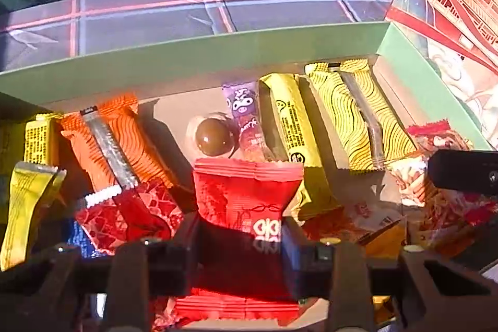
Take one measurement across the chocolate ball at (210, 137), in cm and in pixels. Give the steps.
Real size: about 2.9 cm
Edge pixels: (195, 137), (233, 137)
Apparent size = 233 - 195 = 38 px
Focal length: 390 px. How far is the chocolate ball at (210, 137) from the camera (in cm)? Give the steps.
Depth = focal length * real size / apparent size = 390 * 2.9 / 38 = 29.8 cm
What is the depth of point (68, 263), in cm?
8.5
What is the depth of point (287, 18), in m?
0.426
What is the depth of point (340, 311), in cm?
6.8
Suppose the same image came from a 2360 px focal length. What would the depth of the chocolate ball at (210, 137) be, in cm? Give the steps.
Depth = focal length * real size / apparent size = 2360 * 2.9 / 38 = 180.1 cm
